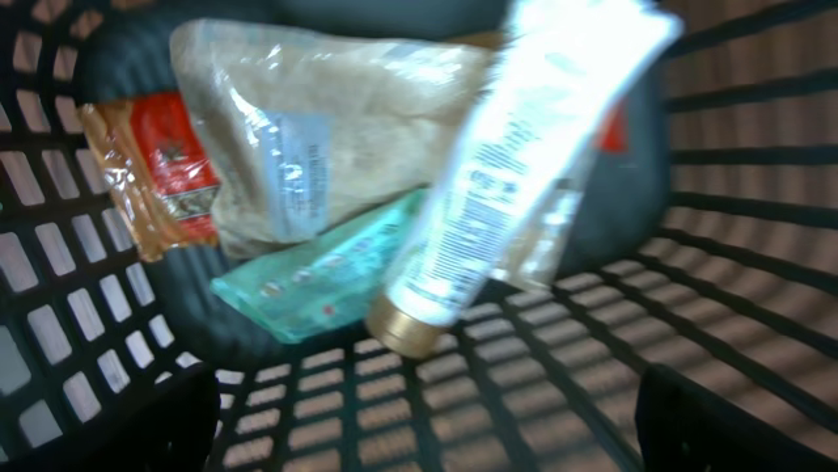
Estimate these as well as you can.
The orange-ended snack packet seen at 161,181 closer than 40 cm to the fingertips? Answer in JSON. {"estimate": true}
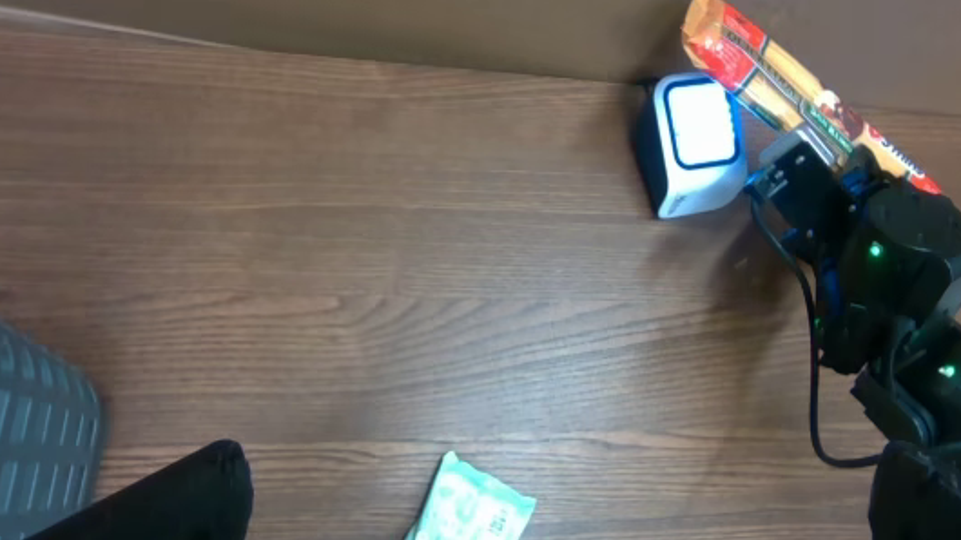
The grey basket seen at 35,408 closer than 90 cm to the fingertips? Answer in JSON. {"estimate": true}
